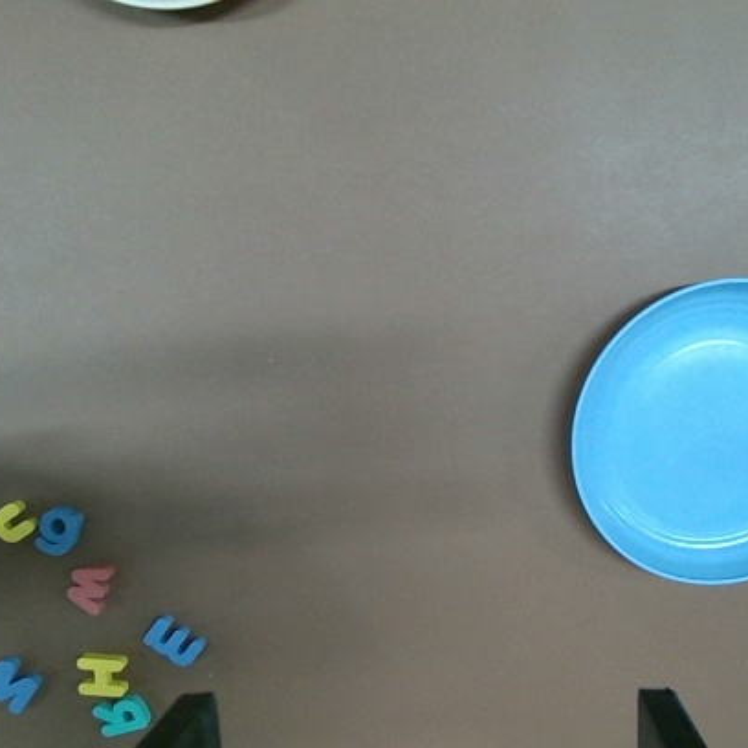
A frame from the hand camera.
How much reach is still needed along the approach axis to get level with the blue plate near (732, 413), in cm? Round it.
30 centimeters
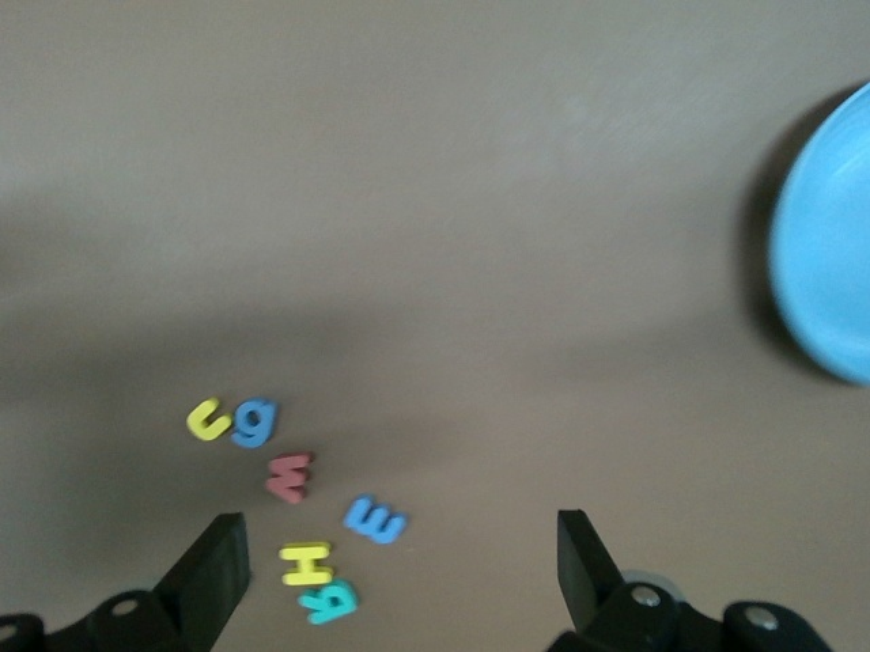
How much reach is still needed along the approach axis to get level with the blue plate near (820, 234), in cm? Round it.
18 centimeters
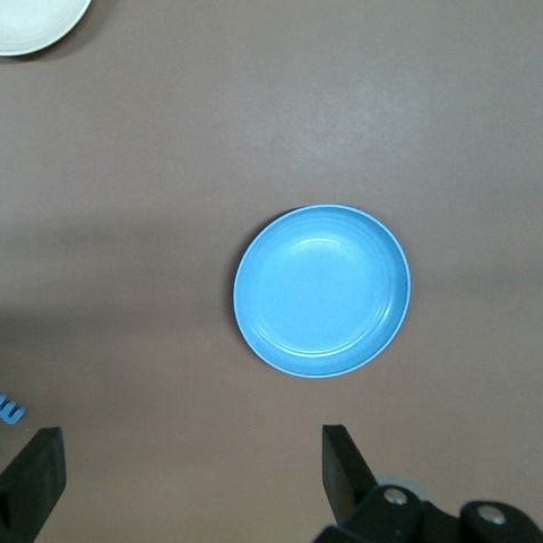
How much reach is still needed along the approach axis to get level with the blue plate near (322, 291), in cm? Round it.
34 centimeters
